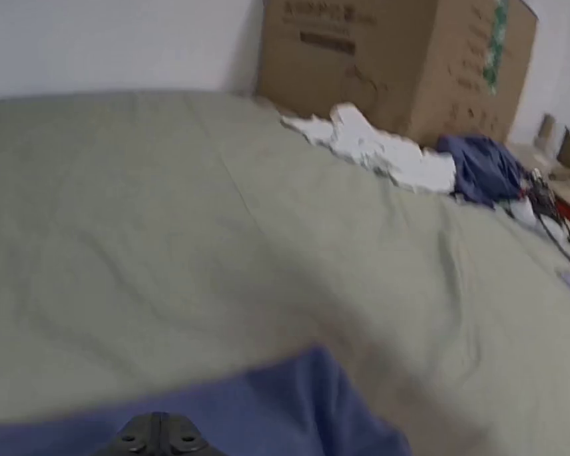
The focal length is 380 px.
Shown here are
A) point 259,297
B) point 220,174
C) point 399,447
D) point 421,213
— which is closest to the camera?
point 399,447

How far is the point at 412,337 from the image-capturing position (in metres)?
0.314

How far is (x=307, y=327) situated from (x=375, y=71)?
684 mm

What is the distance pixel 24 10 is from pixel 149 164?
659 millimetres

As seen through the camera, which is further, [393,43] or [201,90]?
[201,90]

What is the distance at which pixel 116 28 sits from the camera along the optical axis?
853 millimetres

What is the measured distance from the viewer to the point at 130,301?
0.862ft

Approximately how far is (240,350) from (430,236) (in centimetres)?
34.6

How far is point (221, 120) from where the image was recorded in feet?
2.539

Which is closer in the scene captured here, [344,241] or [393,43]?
[344,241]

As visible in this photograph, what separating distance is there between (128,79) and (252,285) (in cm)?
87.3

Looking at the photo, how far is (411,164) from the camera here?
26.83 inches

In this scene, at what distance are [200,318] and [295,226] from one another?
19.3 centimetres

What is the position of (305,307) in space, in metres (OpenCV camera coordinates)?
(0.019, 0.064, 0.312)

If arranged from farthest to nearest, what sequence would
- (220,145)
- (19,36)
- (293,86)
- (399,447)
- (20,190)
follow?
(293,86) → (19,36) → (220,145) → (20,190) → (399,447)

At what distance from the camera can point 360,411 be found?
21.7cm

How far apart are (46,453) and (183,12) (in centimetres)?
109.0

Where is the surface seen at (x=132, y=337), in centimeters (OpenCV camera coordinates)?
(-10.1, 7.5, 23.3)

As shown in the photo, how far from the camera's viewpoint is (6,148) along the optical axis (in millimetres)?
457

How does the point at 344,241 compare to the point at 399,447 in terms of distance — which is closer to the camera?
the point at 399,447

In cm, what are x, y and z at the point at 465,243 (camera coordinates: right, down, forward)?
(26.2, 1.8, 51.9)

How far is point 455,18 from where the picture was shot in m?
0.670

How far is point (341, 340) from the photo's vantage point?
0.944ft
